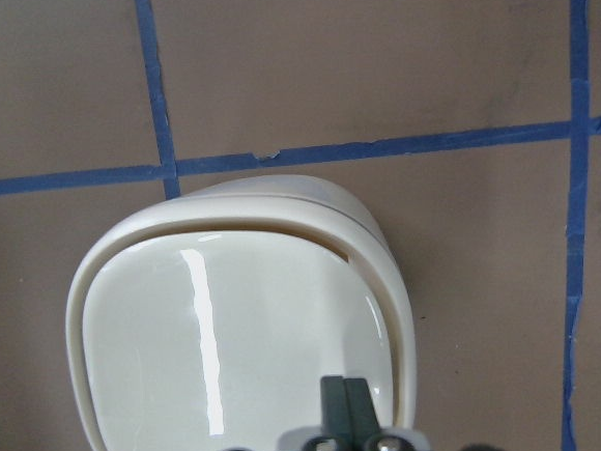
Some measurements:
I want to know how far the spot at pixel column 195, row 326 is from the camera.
16.6 centimeters
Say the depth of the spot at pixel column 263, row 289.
16.0 centimeters
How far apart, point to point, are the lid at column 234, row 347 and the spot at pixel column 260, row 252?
3.6 centimeters
